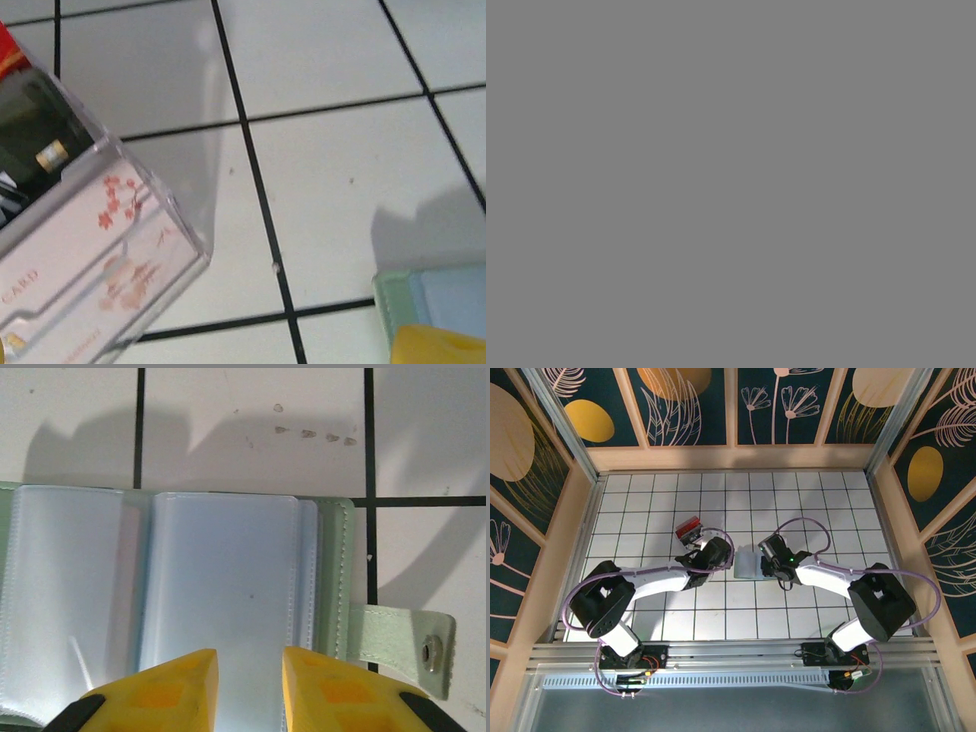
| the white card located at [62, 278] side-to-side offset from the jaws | left: 47 mm |
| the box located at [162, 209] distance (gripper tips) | 69 mm |
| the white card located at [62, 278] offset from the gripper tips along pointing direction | 43 mm |
